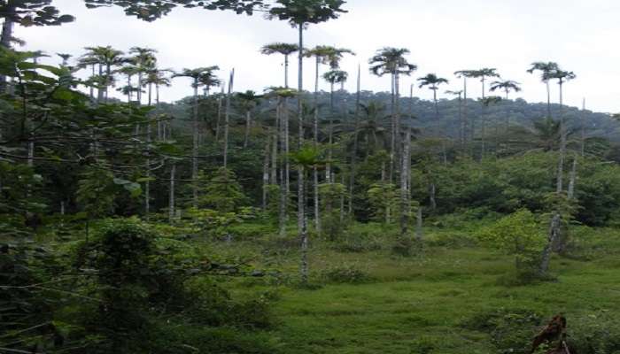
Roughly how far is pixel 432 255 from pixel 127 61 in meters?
14.1

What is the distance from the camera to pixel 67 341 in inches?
79.5

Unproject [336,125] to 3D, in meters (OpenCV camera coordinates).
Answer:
(1.57, -3.11, 33.34)

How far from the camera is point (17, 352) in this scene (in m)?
1.66

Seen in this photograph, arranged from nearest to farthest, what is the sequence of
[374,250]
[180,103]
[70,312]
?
[70,312]
[374,250]
[180,103]

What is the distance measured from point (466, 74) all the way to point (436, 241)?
59.5ft

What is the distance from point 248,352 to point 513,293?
5.99 metres

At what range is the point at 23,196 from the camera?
8.34 ft

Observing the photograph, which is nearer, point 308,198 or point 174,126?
point 308,198

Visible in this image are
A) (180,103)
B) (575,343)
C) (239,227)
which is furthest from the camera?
(180,103)

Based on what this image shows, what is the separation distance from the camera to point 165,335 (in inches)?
214

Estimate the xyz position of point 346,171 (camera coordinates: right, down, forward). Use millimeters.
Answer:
(1927, -302, 29156)

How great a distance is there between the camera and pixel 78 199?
11789 mm

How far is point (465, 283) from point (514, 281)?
95 centimetres

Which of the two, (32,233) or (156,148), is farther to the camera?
(32,233)

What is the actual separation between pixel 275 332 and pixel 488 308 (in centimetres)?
350

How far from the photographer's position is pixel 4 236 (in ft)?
8.29

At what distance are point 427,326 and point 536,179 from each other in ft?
67.2

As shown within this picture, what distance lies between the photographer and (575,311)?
840 cm

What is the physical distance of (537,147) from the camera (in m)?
33.7

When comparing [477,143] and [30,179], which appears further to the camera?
[477,143]

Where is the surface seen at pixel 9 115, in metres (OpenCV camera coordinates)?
(-1.30, -0.27, 2.40)

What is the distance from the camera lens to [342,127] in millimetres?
35156
